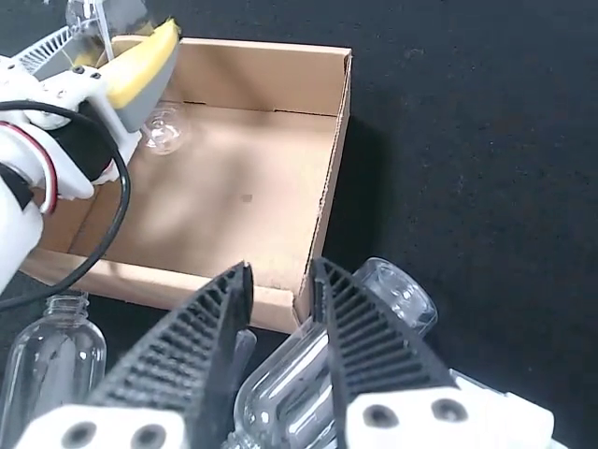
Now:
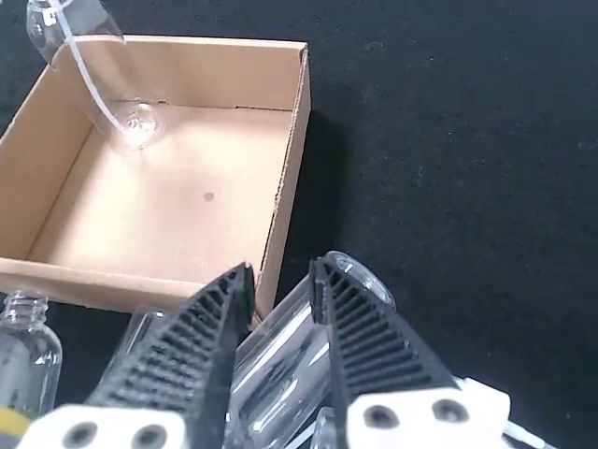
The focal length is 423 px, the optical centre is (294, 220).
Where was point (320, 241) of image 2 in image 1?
[358, 247]
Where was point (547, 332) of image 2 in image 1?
[591, 349]
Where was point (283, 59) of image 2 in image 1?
[328, 64]
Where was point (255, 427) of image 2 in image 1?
[291, 430]
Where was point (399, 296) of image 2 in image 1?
[440, 305]
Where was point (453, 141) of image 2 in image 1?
[495, 151]
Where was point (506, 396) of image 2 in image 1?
[550, 413]
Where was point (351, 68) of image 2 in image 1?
[391, 75]
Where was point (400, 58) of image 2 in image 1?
[440, 66]
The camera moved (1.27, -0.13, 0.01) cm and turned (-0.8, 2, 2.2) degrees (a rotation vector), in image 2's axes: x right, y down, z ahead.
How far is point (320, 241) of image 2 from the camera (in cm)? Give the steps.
Same point in image 1: (358, 247)
Lens distortion: small
Without the rotation = (358, 247) rotated by (0.8, -2, -2.2) degrees = (344, 239)
Shift in x = 344 - 320 = 24 px
Pixels from centre = 344 - 294 = 50 px
Depth = (focal length * move right - pixels from centre * move ahead) / shift = (423 * 1.27 - 50 * 0.01) / 24 = (537.21 - 0.5) / 24 = 536.71 / 24 = 22.4 cm
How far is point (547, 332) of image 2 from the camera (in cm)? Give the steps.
Same point in image 1: (591, 349)
Lens distortion: small
Without the rotation = (591, 349) rotated by (0.8, -2, -2.2) degrees = (573, 329)
Shift in x = 573 - 547 = 26 px
Pixels from centre = 573 - 294 = 279 px
Depth = (focal length * move right - pixels from centre * move ahead) / shift = (423 * 1.27 - 279 * 0.01) / 26 = (537.21 - 2.79) / 26 = 534.42 / 26 = 20.6 cm
